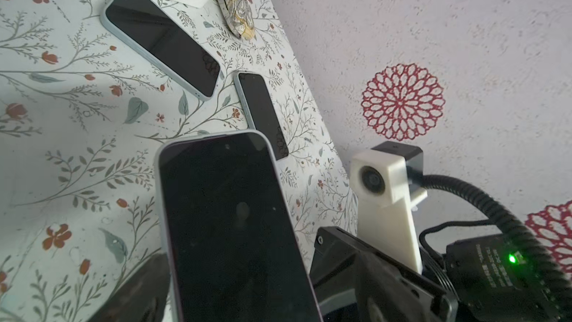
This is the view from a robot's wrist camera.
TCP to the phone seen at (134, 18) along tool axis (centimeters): 23.8
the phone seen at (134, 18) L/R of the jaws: left
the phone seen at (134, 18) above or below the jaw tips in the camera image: above
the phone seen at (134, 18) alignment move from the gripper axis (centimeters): left: 14.9, then up: 6.6
